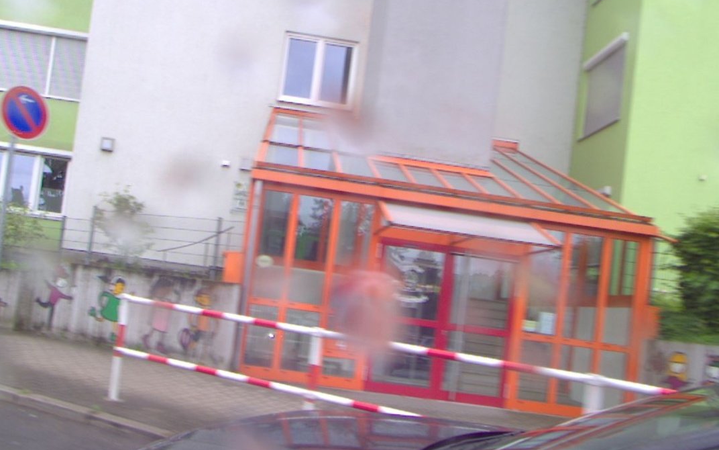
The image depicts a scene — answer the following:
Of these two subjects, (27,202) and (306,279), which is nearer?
(306,279)

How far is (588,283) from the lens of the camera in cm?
1356

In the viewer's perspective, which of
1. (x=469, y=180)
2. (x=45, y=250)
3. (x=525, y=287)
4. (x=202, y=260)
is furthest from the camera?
(x=45, y=250)

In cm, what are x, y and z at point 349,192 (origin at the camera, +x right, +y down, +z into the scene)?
(-16, -44, 956)

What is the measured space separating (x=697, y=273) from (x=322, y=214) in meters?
5.73

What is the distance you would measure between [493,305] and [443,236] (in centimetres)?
512

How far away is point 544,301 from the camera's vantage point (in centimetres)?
1370

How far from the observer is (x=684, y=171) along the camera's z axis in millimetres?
14454

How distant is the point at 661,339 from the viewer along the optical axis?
10.0m

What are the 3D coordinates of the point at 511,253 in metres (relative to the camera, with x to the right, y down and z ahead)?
(2.22, 0.42, 9.99)

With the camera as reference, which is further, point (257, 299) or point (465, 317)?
point (465, 317)

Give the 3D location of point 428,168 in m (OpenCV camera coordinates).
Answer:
(1.18, -0.94, 11.91)

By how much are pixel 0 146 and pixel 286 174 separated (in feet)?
39.4

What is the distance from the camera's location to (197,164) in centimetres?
1578

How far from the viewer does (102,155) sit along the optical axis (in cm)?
1550

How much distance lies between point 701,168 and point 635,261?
12.7 ft

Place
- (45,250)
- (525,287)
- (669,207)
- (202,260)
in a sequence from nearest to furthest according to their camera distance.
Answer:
(525,287) → (669,207) → (202,260) → (45,250)

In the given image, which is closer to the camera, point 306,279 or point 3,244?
point 306,279

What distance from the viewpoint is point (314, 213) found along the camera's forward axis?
9.64 metres

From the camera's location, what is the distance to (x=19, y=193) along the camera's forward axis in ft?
58.3

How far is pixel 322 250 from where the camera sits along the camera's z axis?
11718 millimetres

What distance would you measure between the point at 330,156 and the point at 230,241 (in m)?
4.97

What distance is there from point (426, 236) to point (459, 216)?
21.1 inches
